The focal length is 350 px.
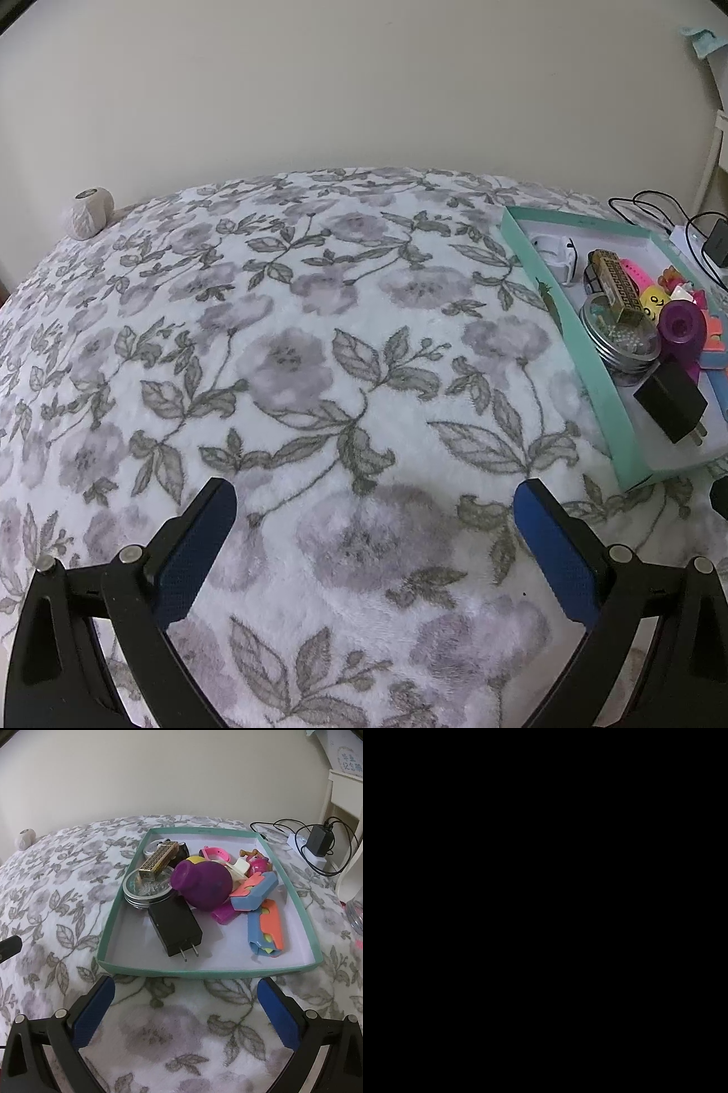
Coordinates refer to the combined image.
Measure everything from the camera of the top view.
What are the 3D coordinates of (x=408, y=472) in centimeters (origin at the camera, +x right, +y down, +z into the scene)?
(2.4, 5.7, 17.6)

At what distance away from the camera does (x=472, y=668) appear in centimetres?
10.6

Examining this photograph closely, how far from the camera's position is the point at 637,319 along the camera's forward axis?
18.1cm

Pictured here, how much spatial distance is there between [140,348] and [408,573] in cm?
26.6

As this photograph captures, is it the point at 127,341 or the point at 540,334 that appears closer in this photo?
the point at 540,334

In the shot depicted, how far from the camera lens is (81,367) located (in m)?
0.246

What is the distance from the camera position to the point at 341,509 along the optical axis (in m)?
0.164

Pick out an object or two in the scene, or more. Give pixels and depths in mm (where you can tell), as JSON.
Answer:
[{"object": "tray", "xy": [588, 359], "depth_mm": 192}, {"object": "small pale ball", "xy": [90, 211]}]

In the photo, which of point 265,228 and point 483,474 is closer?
point 483,474

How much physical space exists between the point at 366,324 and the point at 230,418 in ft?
0.376

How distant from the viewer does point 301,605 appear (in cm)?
13.3

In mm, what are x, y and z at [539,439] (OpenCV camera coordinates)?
(104, 43, 181)

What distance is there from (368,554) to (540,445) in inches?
4.50

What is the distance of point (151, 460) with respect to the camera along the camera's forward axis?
7.31 inches

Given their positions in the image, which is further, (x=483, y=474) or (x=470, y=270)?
(x=470, y=270)

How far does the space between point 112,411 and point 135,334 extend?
3.29 inches

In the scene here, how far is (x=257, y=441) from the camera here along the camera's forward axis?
0.631 feet

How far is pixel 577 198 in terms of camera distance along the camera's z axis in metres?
0.409
